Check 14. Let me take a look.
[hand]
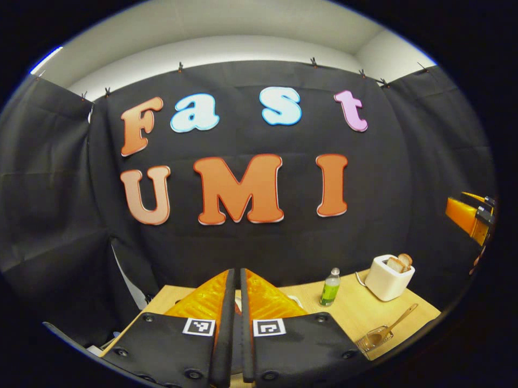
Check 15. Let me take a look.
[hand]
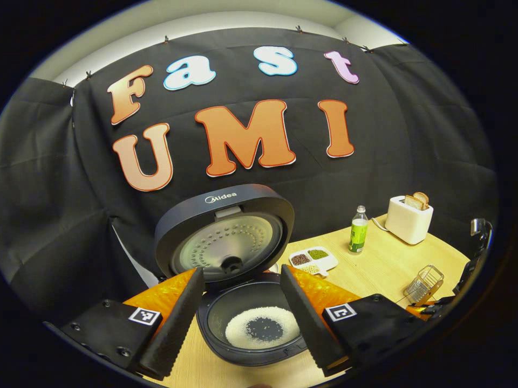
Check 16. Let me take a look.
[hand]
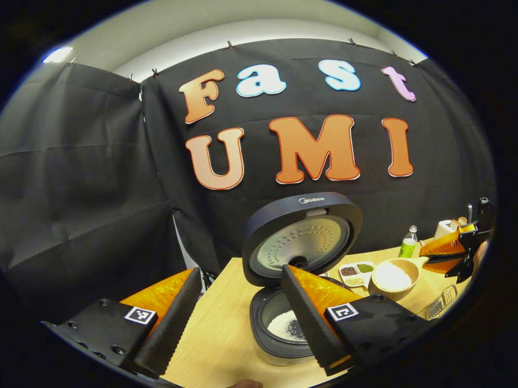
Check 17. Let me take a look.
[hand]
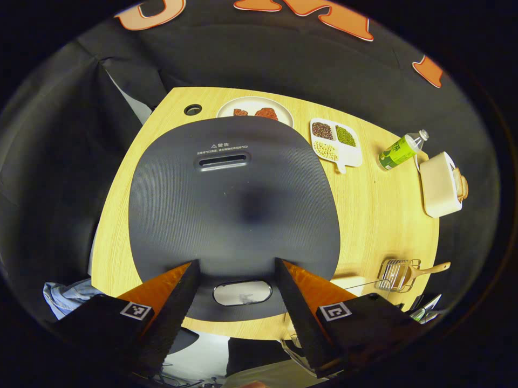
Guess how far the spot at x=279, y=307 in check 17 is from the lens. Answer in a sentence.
The z-distance from the camera to the spot at x=279, y=307 in check 17 is 5.3 in.
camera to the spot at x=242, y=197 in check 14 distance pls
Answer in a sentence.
The camera is separated from the spot at x=242, y=197 in check 14 by 27.2 in.
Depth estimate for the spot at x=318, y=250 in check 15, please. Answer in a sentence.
The spot at x=318, y=250 in check 15 sits 24.9 in from the camera.
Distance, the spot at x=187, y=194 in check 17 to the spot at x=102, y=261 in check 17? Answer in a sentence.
The straight-line distance between the spot at x=187, y=194 in check 17 and the spot at x=102, y=261 in check 17 is 14.3 in.
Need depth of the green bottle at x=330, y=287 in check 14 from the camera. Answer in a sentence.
The green bottle at x=330, y=287 in check 14 lies at roughly 19.6 in from the camera.
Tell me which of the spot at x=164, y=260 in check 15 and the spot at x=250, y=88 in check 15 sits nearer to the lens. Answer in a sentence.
Of the two, the spot at x=164, y=260 in check 15 and the spot at x=250, y=88 in check 15, the one nearest the camera is the spot at x=164, y=260 in check 15.
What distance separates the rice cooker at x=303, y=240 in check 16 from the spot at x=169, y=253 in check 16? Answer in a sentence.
As the crow flies, the rice cooker at x=303, y=240 in check 16 to the spot at x=169, y=253 in check 16 is 34.2 in.
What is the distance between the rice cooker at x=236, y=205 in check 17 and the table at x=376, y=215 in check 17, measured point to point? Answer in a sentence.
From the rice cooker at x=236, y=205 in check 17 to the table at x=376, y=215 in check 17 it is 15.5 in.
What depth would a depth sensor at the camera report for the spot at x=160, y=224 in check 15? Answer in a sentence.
The image puts the spot at x=160, y=224 in check 15 at a depth of 7.4 in.
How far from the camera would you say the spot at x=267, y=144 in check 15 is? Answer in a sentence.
The spot at x=267, y=144 in check 15 has a depth from the camera of 25.1 in.
